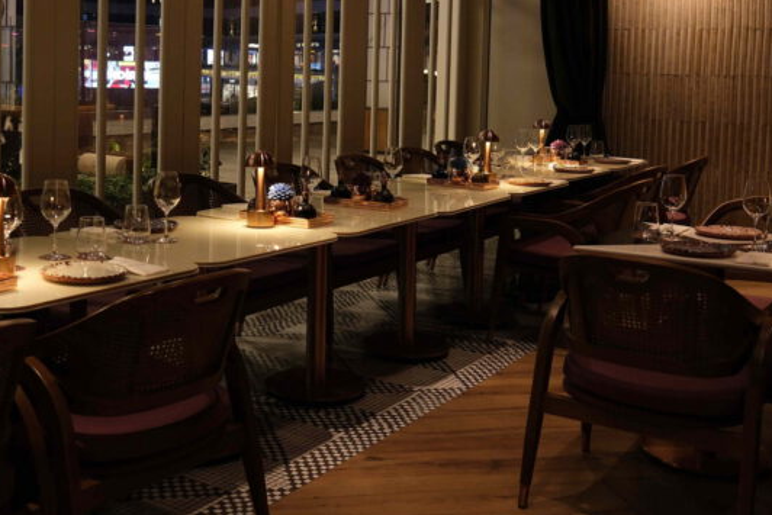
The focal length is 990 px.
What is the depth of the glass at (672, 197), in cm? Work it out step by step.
Edges: (673, 172), (673, 222)
True size ≈ 19.8 cm
Apparent size = 222 − 172 = 50 px
Distance = focal length × true size ÷ apparent size = 990 × 19.8 ÷ 50 = 392.0 cm
